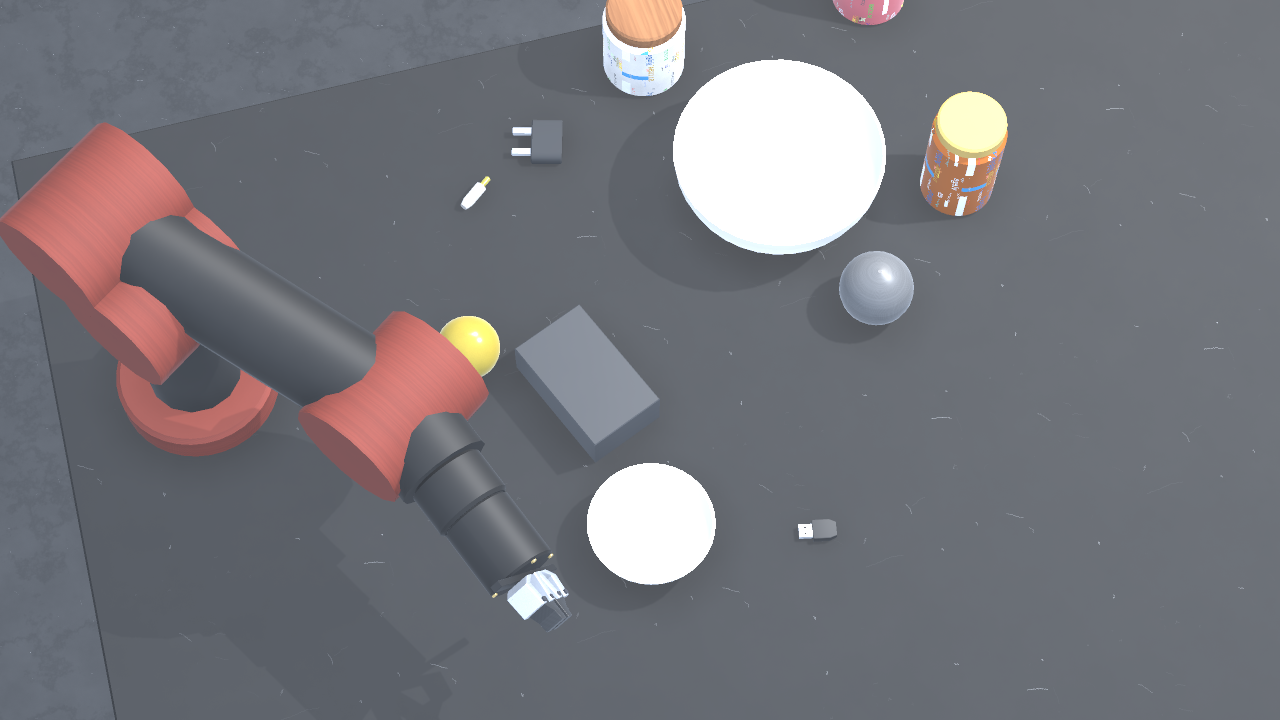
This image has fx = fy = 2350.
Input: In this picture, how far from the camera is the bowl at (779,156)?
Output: Around 2.20 m.
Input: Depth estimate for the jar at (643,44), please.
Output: Around 2.14 m.
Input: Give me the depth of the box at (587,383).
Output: Around 2.06 m.
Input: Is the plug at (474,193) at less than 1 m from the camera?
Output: No.
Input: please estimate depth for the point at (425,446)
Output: Around 1.88 m.
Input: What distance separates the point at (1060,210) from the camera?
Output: Around 2.18 m.
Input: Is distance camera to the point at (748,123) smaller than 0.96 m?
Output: No.
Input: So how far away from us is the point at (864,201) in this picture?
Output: Around 2.13 m.
